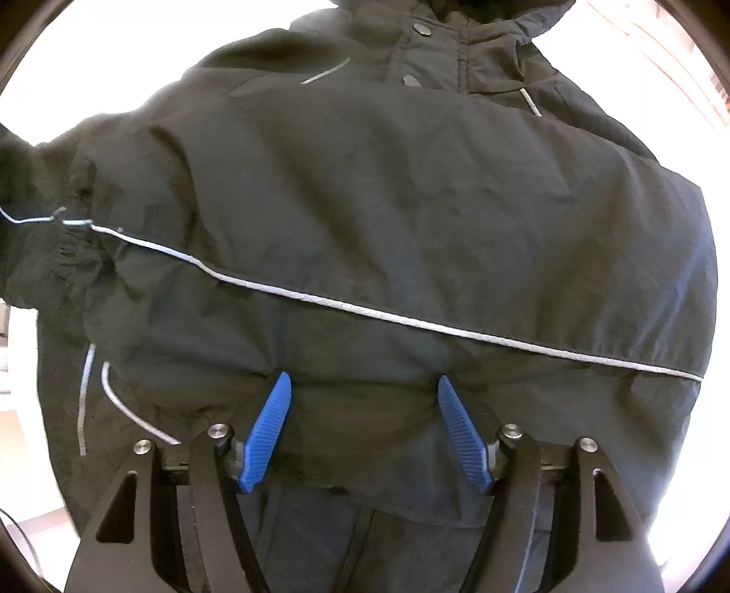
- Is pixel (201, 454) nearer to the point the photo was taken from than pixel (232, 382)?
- Yes
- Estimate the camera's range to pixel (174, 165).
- 14.5cm
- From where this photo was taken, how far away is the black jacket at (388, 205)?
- 13.8cm
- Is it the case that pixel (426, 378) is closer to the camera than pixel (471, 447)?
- No
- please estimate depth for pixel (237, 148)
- 13.9cm
